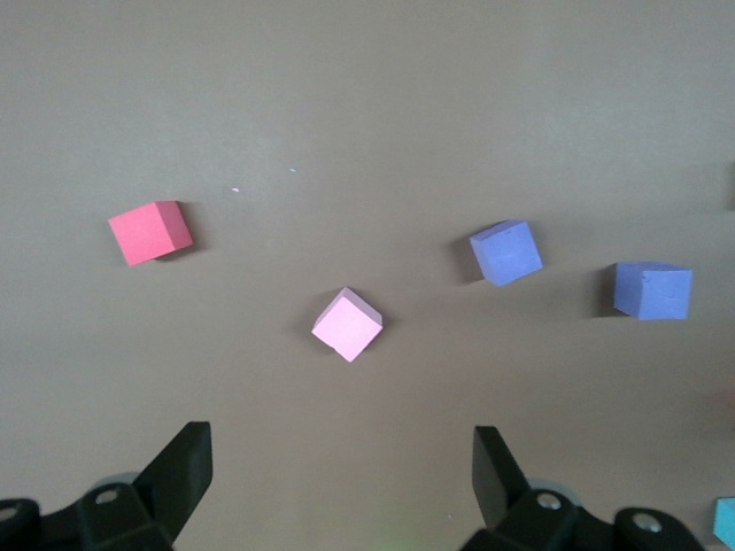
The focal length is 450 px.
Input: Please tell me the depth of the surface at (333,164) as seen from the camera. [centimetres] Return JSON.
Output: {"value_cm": 56.2}
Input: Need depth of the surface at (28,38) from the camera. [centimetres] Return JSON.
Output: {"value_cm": 52.6}
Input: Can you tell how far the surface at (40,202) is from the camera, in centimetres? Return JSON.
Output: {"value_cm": 56.2}
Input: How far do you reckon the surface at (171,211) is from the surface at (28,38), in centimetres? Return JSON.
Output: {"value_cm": 26.1}
